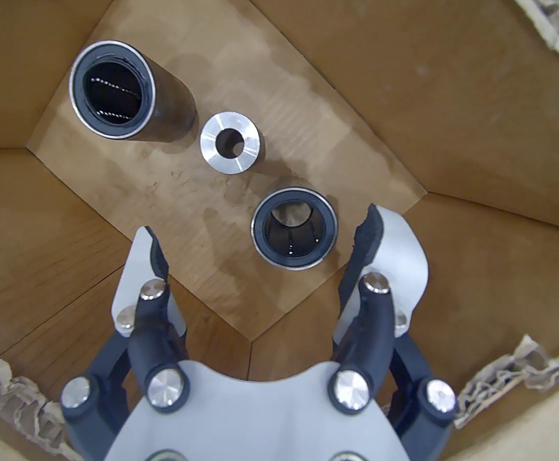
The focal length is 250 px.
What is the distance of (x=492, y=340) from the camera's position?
0.094 m

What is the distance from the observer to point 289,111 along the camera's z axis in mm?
186

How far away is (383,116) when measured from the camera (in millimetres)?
156

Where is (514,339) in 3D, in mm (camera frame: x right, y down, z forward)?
(88, 41, 88)

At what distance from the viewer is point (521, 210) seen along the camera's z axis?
115 millimetres

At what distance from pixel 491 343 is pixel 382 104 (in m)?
0.132

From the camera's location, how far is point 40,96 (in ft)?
0.570

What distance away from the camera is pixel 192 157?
19.9cm

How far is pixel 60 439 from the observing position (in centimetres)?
10.0

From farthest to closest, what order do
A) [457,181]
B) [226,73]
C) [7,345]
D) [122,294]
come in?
[226,73] > [457,181] > [7,345] > [122,294]

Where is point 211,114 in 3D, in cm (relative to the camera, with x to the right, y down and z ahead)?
(-5.4, -9.2, 18.8)

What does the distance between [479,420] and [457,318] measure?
0.041 m

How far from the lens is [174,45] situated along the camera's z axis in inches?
6.79

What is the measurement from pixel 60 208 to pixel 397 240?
0.790 ft

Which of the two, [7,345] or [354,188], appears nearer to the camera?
[7,345]

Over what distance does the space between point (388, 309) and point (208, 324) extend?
189 mm

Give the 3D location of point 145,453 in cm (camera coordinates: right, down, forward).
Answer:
(-2.7, 4.4, 4.6)

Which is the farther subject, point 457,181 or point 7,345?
point 457,181

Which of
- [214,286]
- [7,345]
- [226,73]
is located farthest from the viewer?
[214,286]

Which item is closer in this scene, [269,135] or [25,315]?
[25,315]

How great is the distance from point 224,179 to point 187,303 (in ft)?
0.382

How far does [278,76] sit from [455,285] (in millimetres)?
180

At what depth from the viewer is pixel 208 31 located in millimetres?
170
